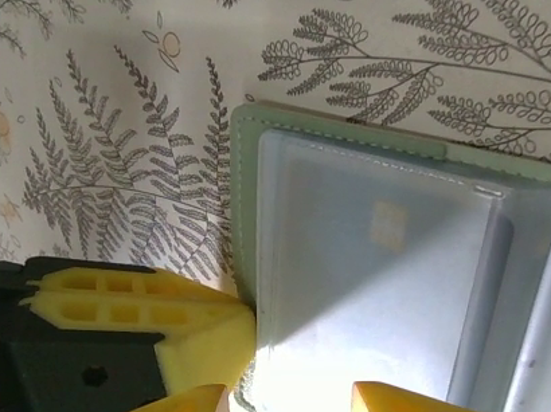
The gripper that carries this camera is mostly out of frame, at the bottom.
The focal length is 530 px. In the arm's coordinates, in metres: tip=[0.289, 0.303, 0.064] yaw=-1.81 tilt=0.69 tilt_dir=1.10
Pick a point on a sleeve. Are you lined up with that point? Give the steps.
Sleeve: at (375, 277)
Where the gripper would land if lowered vertically: (397, 319)
Error right in the picture ≈ -0.006 m
Error up in the picture ≈ 0.009 m
Picture right, in the arm's axes = (cos(yaw), sin(yaw)) = (cos(-1.81), sin(-1.81)) = (-0.237, -0.972)
Picture up, in the arm's axes = (-sin(yaw), cos(yaw)) = (0.972, -0.237)
Move = error right × picture right + error up × picture up = -0.006 × (-0.237, -0.972) + 0.009 × (0.972, -0.237) = (0.010, 0.004) m
New position = tip + move = (0.289, 0.303) + (0.010, 0.004) = (0.299, 0.307) m
Distance to move = √(0.010² + 0.004²) = 0.011 m
Lined up (within 0.02 m)? 0.011 < 0.02, so yes
